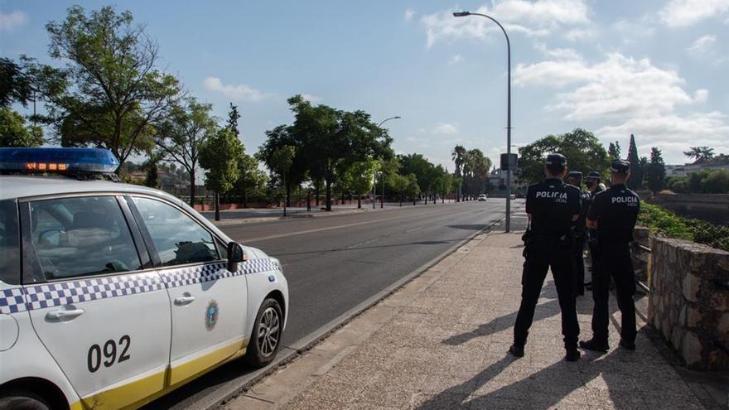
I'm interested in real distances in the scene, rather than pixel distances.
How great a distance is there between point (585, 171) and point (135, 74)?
2492 cm

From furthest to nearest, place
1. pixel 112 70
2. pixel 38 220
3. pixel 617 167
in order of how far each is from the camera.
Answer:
pixel 112 70
pixel 617 167
pixel 38 220

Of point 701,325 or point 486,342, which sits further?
point 486,342

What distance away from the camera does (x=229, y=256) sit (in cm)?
397

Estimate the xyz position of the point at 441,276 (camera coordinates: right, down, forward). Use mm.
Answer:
(1528, 1405, 9766)

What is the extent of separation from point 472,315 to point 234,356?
3.39 metres

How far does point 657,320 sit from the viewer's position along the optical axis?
5422 millimetres

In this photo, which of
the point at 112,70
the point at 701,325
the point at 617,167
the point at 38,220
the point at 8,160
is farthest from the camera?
the point at 112,70

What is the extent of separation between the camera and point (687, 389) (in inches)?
155

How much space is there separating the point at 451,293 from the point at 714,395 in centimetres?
435

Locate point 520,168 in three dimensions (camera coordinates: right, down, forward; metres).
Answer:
(10.25, -2.39, 32.50)

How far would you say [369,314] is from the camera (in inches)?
268

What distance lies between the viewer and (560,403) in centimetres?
373

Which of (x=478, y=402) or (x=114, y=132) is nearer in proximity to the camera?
(x=478, y=402)

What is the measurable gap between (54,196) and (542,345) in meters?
4.52

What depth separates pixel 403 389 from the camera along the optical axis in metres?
4.05

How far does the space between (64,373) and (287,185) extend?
165 ft

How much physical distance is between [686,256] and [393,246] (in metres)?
11.5

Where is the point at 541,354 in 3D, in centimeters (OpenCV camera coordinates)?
(172, 146, 482)

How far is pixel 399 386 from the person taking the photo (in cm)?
412

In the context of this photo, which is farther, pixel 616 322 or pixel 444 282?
pixel 444 282

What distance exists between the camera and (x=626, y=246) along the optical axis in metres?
5.04

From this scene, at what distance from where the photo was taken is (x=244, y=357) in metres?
4.47
